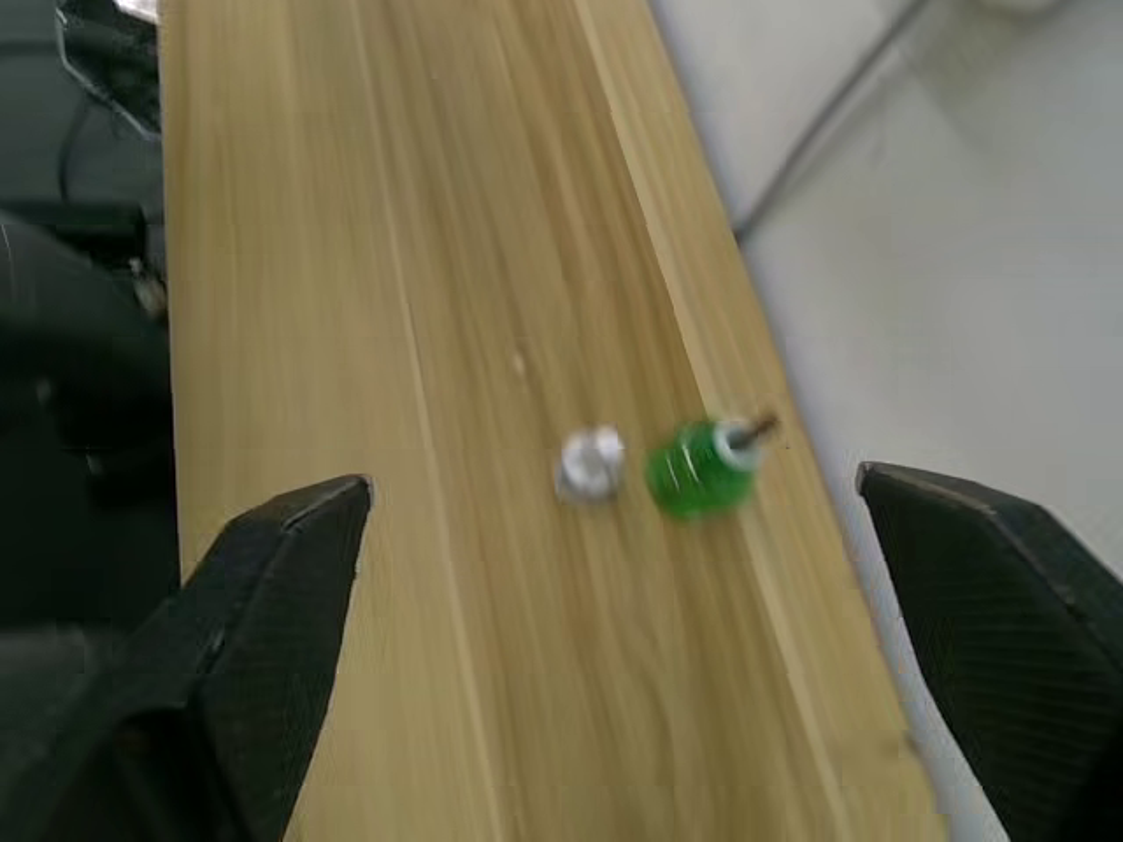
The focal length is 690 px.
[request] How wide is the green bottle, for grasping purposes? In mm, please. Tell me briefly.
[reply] 49 mm or so.
